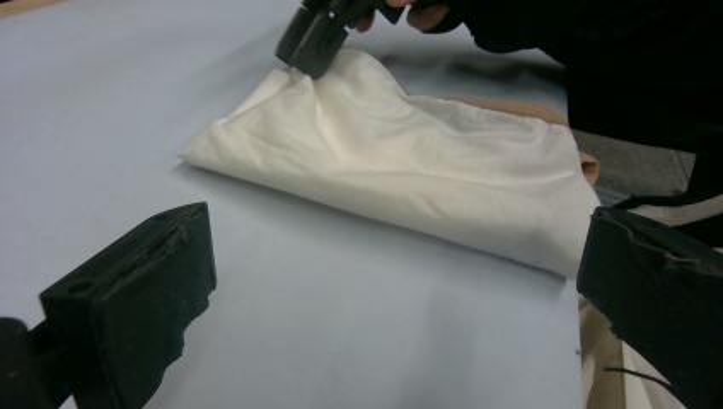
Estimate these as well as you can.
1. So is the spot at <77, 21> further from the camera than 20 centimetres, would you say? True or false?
True
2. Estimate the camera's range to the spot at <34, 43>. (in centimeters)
30.6 centimetres
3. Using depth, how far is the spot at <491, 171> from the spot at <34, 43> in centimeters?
37.7 centimetres
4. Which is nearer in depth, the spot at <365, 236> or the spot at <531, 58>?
The spot at <365, 236>
